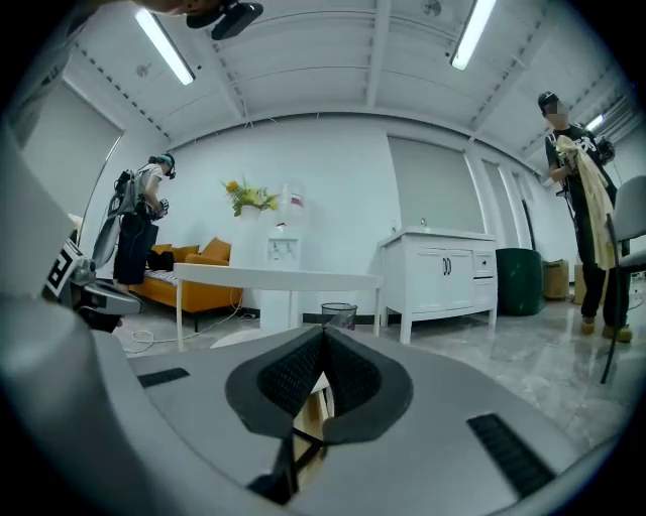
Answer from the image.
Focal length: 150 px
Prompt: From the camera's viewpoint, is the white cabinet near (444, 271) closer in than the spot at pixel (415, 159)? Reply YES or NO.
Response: YES

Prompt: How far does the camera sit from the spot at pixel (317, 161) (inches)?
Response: About 66.5 in

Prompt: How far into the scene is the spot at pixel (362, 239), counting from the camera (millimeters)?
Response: About 1489 mm

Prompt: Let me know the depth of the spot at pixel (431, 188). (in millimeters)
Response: About 1705 mm

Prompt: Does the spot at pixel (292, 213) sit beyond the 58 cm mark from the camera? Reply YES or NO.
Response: YES

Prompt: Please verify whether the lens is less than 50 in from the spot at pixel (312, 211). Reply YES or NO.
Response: NO

